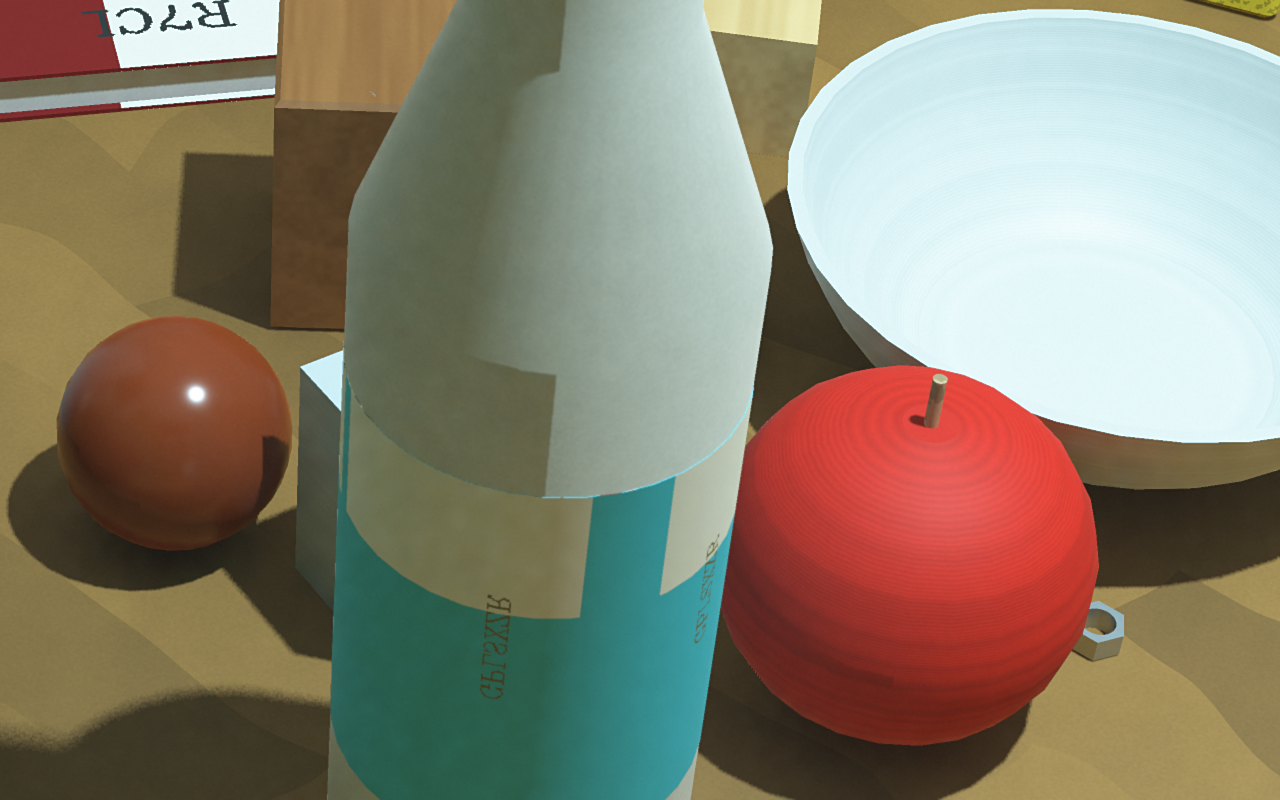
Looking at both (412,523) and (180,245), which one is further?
(180,245)

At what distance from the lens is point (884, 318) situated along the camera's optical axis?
0.639 m

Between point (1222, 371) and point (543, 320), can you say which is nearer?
point (543, 320)

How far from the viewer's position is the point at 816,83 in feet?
2.350

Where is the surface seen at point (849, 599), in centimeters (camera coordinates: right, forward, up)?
(3.5, 52.8, -3.3)

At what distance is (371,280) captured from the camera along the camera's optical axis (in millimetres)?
433

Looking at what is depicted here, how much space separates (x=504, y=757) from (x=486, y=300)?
85 millimetres

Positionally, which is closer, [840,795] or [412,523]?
[412,523]

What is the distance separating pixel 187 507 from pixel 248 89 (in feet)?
0.513

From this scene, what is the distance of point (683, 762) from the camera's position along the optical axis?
1.637 ft

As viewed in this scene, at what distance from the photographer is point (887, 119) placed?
65.8 cm

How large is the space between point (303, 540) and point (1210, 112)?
0.223m

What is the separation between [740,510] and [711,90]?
0.446 ft

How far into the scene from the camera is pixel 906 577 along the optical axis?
1.723 feet

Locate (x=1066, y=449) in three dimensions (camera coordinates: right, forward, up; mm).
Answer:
(78, 581, -9)

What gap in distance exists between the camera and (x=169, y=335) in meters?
0.567

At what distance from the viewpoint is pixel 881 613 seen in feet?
1.728

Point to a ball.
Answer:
(174, 433)
